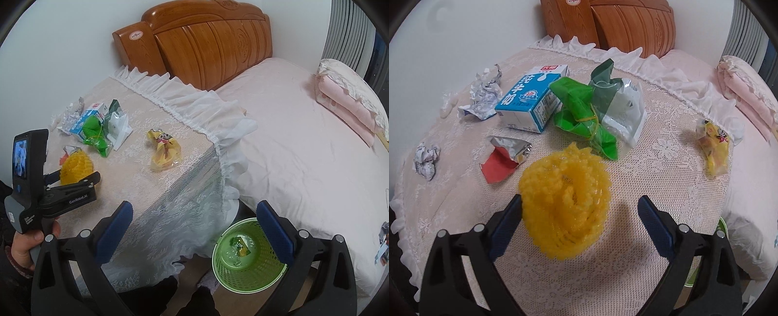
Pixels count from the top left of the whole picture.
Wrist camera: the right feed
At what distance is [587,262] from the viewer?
0.109 meters

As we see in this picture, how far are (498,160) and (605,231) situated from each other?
134mm

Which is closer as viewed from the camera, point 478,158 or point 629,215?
point 629,215

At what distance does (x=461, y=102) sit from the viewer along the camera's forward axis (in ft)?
0.866

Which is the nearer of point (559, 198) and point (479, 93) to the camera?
point (559, 198)

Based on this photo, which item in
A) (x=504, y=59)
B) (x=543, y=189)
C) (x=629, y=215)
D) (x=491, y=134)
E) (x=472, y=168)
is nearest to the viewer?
(x=543, y=189)

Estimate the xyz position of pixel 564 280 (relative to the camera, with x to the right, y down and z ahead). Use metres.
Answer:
(-0.015, 0.110, 0.101)

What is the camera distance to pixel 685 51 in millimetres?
1002

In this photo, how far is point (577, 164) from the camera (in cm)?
10.4

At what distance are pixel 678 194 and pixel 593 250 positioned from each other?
3.97 inches

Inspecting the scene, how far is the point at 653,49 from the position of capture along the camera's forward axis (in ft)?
2.190

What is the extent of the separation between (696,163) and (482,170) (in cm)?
24.1

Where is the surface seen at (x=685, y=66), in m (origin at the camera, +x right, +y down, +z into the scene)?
(0.868, -0.761, 0.826)

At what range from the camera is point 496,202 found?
144mm

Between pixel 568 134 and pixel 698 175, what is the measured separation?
162 mm

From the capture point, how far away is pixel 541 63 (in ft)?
0.954

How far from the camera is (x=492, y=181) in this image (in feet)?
0.425
